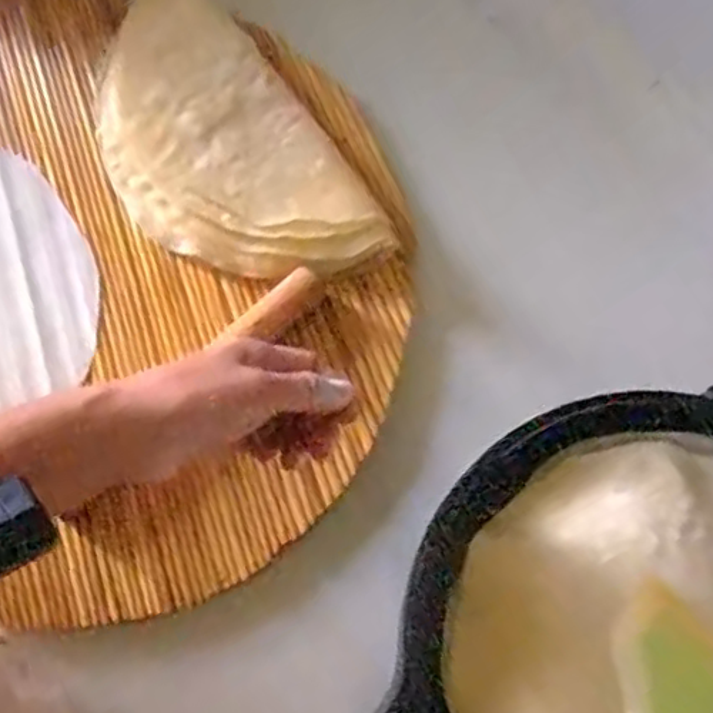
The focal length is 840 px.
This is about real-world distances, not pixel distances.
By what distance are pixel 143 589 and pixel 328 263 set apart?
0.232 m

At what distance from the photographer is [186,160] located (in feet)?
1.803

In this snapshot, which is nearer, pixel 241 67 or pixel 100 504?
pixel 100 504

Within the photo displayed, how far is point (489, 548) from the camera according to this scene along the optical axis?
47.2 cm

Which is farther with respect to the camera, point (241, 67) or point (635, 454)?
point (241, 67)

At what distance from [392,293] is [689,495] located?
207 millimetres

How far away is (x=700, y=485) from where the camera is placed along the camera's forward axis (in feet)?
1.641

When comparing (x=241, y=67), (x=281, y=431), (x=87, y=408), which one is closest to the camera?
(x=87, y=408)

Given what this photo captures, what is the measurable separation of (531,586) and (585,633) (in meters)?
0.034

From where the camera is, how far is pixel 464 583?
47.0 cm

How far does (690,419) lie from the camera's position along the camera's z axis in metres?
0.518

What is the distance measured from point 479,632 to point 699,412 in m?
0.185

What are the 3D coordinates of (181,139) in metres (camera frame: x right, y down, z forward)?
(-0.115, -0.143, 0.551)

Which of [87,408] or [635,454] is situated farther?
[635,454]

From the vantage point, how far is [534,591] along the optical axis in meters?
0.459

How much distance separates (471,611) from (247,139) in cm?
32.3

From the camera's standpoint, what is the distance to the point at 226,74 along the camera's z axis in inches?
22.01

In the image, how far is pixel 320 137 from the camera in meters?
0.561

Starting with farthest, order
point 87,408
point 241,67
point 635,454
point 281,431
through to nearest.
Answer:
point 241,67 > point 635,454 > point 281,431 > point 87,408

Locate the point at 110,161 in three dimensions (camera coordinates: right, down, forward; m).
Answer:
(-0.167, -0.132, 0.561)

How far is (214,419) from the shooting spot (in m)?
0.375

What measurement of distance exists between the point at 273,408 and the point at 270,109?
0.256m

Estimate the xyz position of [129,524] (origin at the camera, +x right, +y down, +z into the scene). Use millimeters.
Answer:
(-132, 97, 476)
